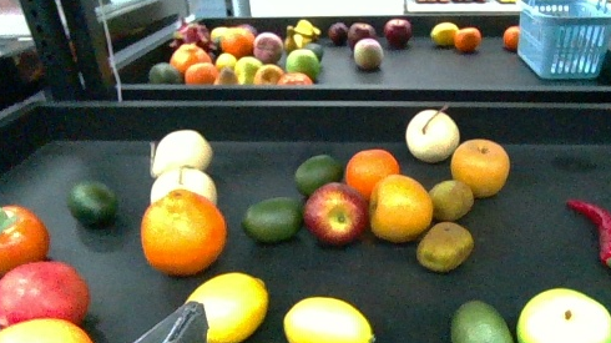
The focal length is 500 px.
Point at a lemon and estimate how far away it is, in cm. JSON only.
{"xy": [328, 328], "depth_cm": 47.0}
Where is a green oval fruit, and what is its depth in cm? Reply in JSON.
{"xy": [481, 339], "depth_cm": 45.2}
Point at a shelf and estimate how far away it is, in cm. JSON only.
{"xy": [538, 235], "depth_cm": 68.6}
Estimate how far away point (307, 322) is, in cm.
47.5
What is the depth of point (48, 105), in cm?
92.3
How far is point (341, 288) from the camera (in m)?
0.587
